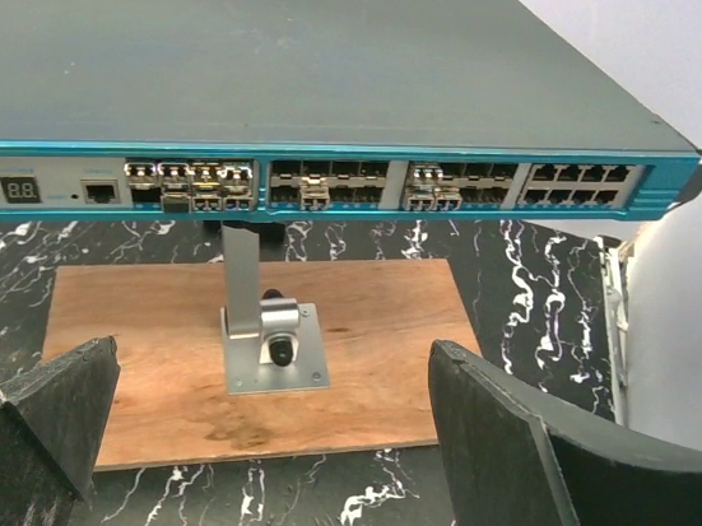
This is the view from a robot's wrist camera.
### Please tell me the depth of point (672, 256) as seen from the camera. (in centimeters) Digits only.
66.2

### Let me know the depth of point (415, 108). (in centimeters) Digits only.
30.2

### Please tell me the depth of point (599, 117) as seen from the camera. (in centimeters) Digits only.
32.1

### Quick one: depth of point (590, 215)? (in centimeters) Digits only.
32.3

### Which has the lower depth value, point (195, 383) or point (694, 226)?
point (195, 383)

